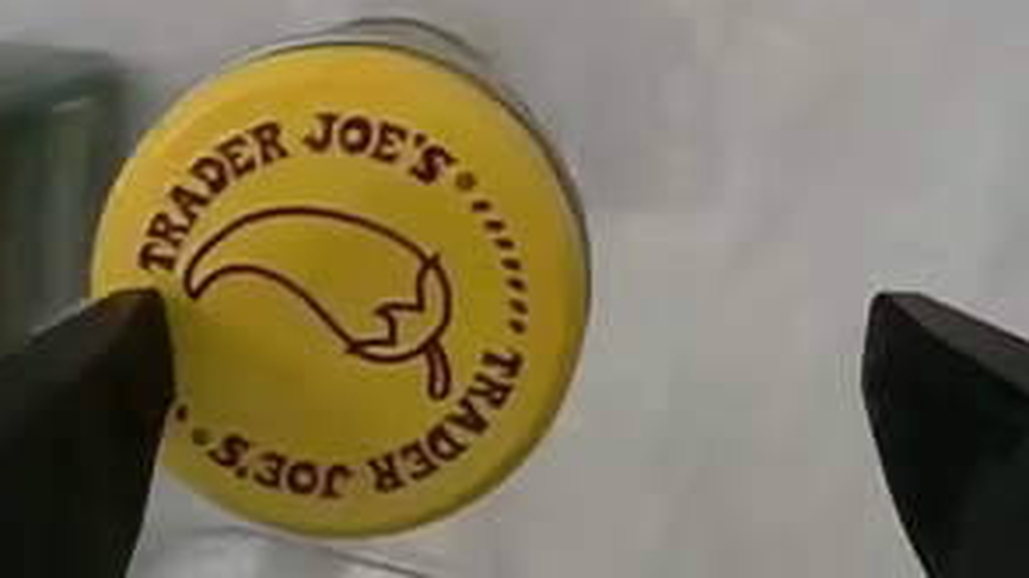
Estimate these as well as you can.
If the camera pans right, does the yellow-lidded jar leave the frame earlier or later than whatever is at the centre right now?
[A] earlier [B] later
A
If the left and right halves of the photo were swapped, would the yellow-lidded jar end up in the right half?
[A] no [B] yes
B
